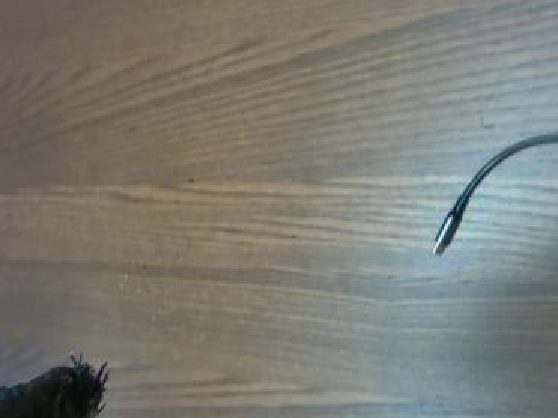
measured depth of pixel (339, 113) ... 0.378m
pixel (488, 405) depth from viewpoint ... 0.320m
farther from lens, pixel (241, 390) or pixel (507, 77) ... pixel (241, 390)
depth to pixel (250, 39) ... 0.417m
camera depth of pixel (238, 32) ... 0.423m
